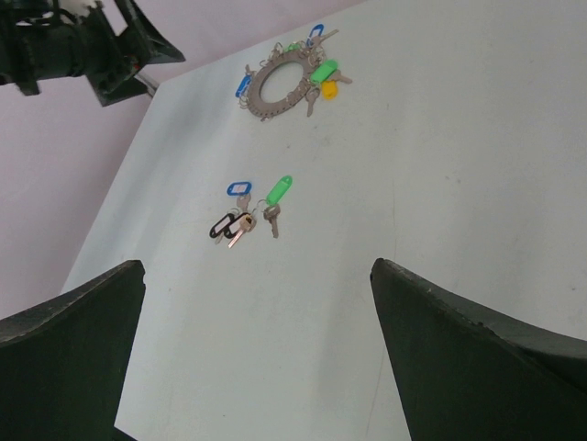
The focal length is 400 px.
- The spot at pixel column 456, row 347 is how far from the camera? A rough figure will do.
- approx. 9 cm
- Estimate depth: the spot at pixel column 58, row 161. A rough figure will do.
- approx. 82 cm
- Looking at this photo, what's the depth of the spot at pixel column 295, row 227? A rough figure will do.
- approx. 50 cm
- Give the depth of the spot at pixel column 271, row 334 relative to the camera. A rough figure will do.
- approx. 44 cm
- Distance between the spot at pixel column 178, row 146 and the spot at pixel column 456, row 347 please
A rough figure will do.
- approx. 74 cm
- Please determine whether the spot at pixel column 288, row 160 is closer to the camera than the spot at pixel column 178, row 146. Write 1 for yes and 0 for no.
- 1
